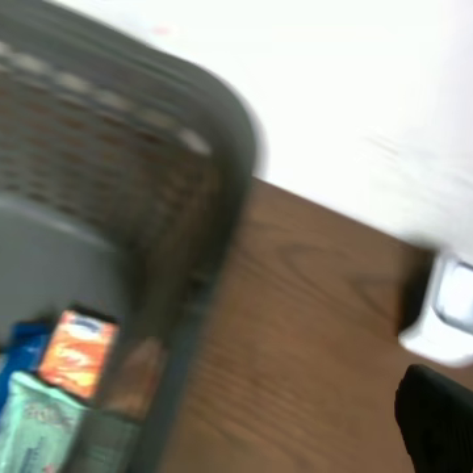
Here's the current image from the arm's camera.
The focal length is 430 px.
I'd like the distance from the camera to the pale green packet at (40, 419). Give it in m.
0.372
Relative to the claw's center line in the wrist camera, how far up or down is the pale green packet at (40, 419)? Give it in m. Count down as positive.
0.235
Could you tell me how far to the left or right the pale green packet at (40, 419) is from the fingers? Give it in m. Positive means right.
-0.133
